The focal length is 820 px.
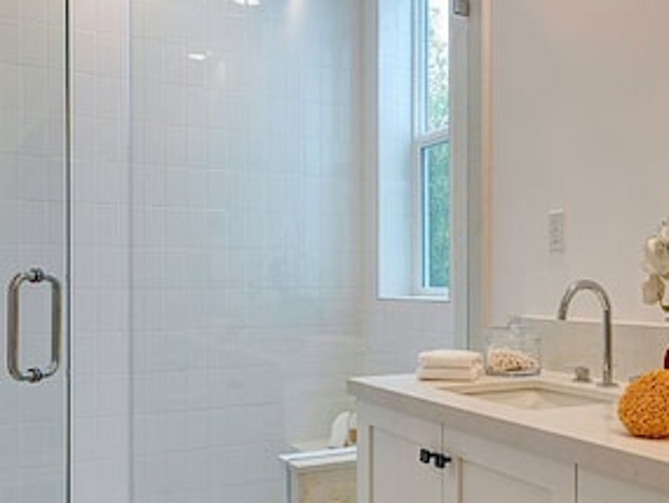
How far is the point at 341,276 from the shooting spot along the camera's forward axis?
2.67 meters

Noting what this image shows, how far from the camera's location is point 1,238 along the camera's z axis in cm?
243

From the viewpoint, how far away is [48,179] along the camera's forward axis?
227 cm

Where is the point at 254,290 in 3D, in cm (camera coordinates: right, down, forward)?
(-23, 12, 261)

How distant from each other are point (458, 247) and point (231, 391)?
828 millimetres

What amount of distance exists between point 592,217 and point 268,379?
115 cm

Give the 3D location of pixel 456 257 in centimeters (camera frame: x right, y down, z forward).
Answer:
(39, 2, 255)

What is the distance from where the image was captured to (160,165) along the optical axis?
2.66 meters

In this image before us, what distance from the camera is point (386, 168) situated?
2.76m

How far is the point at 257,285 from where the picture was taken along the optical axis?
2613 millimetres

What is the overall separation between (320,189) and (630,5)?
3.78 ft

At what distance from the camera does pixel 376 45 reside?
9.10 feet

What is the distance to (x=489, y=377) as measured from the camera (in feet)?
6.47

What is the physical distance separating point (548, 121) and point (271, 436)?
1274mm

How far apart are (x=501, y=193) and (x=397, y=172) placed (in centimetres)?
48

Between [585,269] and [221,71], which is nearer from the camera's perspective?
[585,269]

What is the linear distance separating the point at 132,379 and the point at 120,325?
1.11 ft

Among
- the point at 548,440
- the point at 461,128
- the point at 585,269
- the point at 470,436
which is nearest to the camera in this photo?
the point at 548,440

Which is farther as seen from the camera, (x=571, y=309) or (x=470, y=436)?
(x=571, y=309)

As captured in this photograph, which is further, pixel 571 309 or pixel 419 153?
pixel 419 153

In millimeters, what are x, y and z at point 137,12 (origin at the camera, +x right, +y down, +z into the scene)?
(-582, -725, 2661)

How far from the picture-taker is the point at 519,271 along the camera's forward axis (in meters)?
2.30

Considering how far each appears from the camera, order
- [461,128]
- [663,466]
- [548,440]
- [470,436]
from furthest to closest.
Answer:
[461,128], [470,436], [548,440], [663,466]
